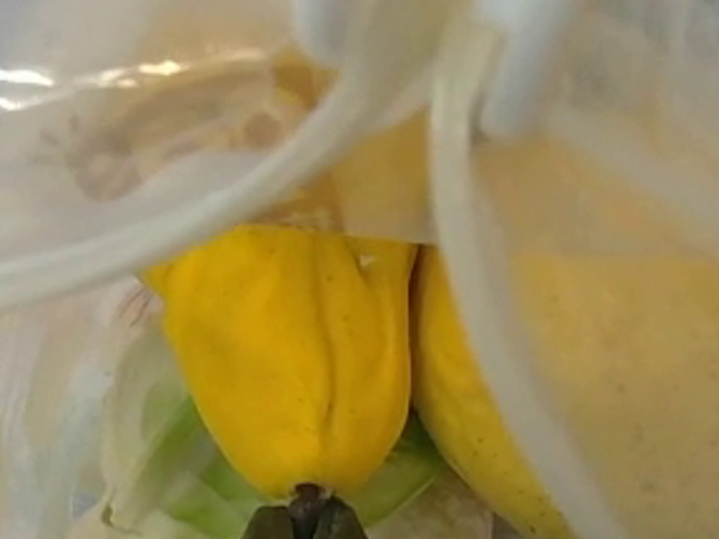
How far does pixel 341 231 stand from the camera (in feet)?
0.556

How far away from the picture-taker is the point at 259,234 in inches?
6.55

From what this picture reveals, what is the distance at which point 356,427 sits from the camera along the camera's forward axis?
0.155 meters

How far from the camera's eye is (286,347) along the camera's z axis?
0.156 meters

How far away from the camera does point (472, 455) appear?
0.174m
